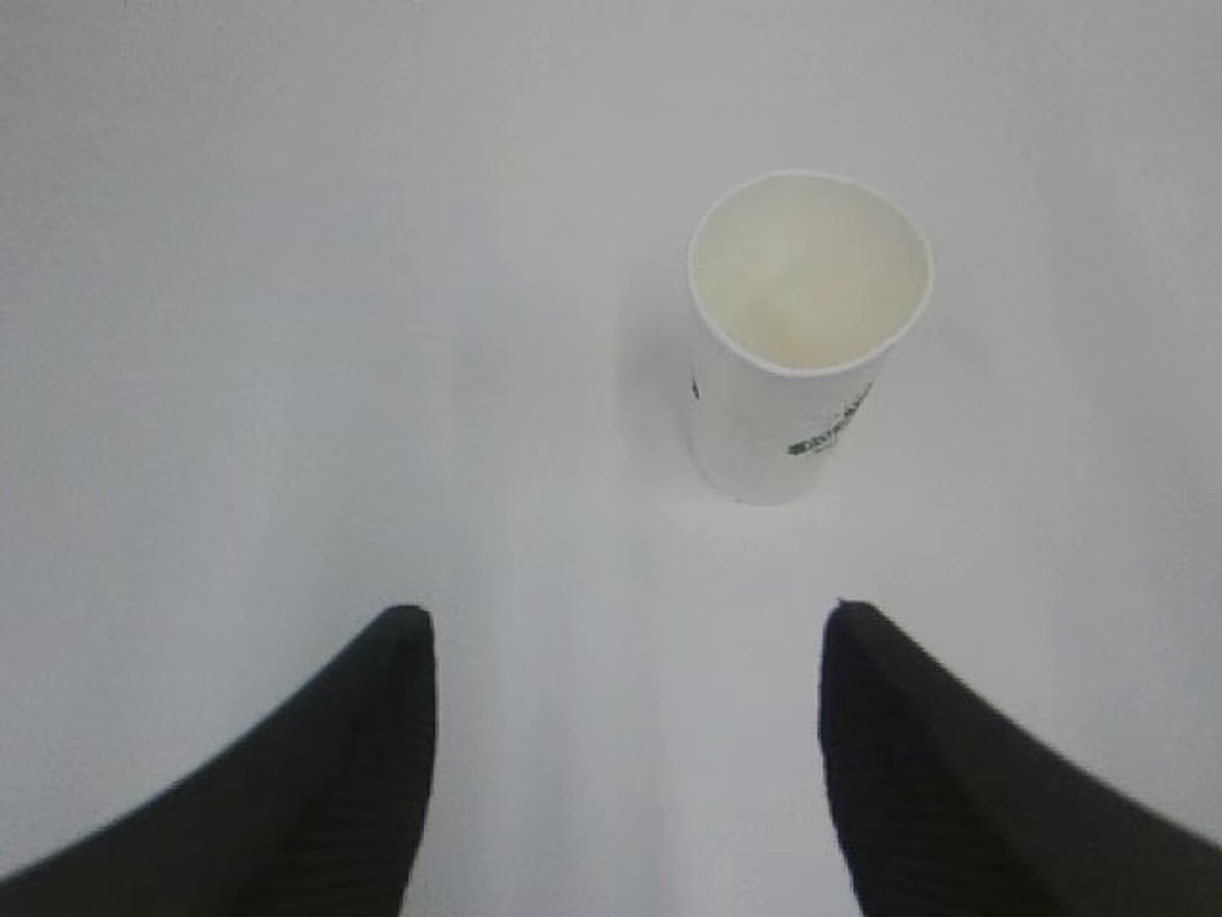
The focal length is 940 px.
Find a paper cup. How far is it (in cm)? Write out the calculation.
Location: (808, 268)
Edge pixels: (693, 452), (862, 186)
Apparent span = √((862 − 693)² + (452 − 186)²) = 315 px
Physical span ≈ 12.1 cm
Distance = focal length × physical span / apparent span = 940 × 12.1 / 315 = 36.1 cm
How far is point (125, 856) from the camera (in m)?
0.068
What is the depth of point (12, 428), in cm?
40.3
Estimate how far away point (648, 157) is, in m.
0.504
